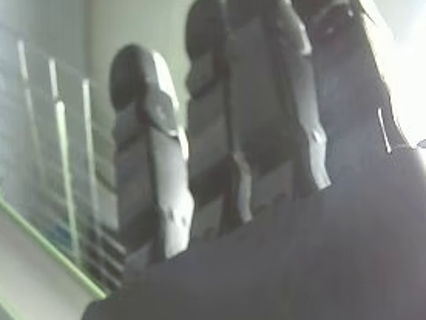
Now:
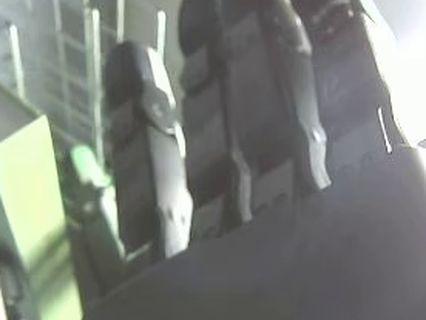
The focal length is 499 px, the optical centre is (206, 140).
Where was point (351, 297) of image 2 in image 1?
on the gripper
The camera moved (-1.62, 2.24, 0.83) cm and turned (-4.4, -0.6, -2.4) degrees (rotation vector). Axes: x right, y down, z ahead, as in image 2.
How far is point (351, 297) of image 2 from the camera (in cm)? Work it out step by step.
Match in image 1: it moves with the camera, so can't triangulate
Depth: about 6.4 cm
